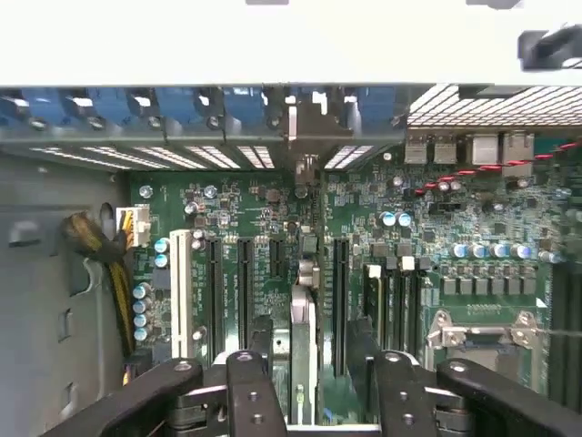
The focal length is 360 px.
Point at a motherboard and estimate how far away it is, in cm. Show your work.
Position in the image: (437, 250)
Edges: (134, 308), (553, 265)
Span in pixels = √((553 − 134)² + (308 − 265)²) = 421 px
Actual span ≈ 27.4 cm
Distance = focal length × actual span / span in pixels = 360 × 27.4 / 421 = 23.4 cm
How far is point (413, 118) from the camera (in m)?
0.17
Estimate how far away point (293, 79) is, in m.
0.08
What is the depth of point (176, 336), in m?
0.22
